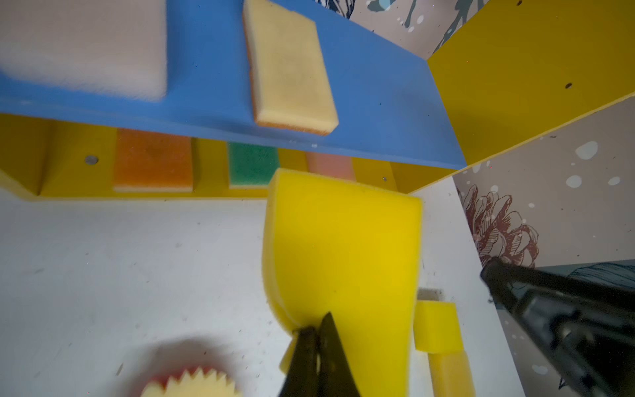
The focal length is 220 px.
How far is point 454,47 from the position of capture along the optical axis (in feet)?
1.196

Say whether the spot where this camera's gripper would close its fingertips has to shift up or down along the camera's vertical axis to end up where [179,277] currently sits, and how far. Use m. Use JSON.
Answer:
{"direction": "down", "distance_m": 0.033}

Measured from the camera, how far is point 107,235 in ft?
0.727

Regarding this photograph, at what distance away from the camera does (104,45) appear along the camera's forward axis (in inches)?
4.61

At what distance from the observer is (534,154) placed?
52.6 centimetres

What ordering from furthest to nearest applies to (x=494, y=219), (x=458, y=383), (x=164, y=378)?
1. (x=494, y=219)
2. (x=458, y=383)
3. (x=164, y=378)

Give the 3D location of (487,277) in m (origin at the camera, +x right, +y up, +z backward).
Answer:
(0.118, -0.053, -0.152)

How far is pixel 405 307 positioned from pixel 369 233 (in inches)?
1.38

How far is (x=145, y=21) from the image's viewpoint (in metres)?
0.132

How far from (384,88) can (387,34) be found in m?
0.250

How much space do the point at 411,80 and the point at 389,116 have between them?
0.384ft

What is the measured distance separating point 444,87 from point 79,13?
438 millimetres

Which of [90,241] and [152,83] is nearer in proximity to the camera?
[152,83]

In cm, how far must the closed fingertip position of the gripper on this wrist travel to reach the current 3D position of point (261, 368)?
21.2

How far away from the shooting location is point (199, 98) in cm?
16.2

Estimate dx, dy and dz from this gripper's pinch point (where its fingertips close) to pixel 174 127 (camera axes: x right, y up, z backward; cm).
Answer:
(-9.5, 9.3, -5.7)

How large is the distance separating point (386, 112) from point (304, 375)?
275 millimetres

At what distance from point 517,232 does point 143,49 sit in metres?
0.744

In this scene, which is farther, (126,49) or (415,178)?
(415,178)

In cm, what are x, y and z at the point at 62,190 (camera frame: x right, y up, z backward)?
(-23.7, 0.3, -20.7)

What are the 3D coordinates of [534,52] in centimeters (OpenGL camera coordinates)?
(27.7, 16.7, -28.2)

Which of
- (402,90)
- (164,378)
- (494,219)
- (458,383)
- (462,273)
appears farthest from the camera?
(494,219)

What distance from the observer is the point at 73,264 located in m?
0.203

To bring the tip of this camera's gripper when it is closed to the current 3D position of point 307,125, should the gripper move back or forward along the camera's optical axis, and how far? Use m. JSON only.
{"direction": "forward", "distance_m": 0.098}

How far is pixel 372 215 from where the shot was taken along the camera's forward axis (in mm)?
102

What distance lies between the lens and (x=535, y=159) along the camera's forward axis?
0.524 metres
